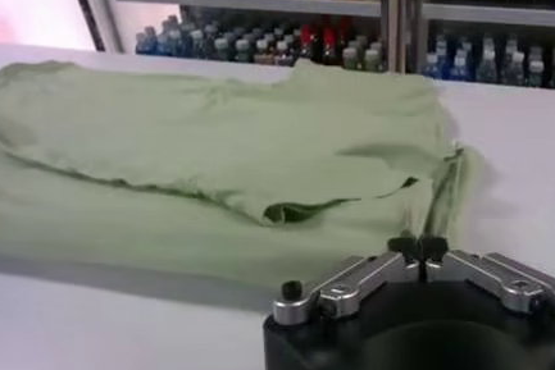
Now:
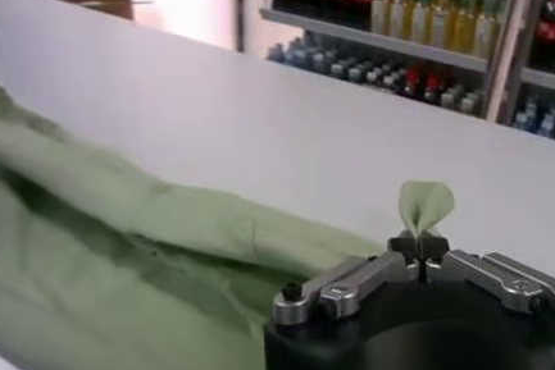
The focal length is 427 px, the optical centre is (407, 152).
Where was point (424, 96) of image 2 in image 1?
[324, 56]
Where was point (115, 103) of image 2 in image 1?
out of view
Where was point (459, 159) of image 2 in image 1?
[330, 129]
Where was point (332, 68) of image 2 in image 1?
[216, 44]
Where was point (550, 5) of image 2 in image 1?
out of view
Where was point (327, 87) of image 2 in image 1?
[165, 70]
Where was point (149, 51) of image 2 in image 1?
out of view
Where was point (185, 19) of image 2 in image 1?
[37, 18]
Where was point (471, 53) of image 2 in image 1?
out of view
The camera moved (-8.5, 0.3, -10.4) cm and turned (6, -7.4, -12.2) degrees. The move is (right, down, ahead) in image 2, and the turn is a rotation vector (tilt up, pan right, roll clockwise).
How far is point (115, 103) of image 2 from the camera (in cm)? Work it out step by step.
Match in image 1: out of view, so can't triangulate
Depth by eye ≈ 55.1 cm
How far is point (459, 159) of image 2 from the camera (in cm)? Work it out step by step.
Match in image 1: (330, 129)
Lens distortion: small
Corrected for the turn = (330, 129) rotated by (-6, 7.4, 12.2) degrees = (387, 164)
Disparity in x = 387 - 459 = -72 px
Pixels from centre = 387 - 407 = -20 px
Depth = (focal length · move right - pixels from centre · move ahead) / disparity = (427 · (-8.5) - (-20) · (-10.4)) / (-72) = (-3629.5 - 208) / (-72) = -3837.5 / (-72) = 53.3 cm
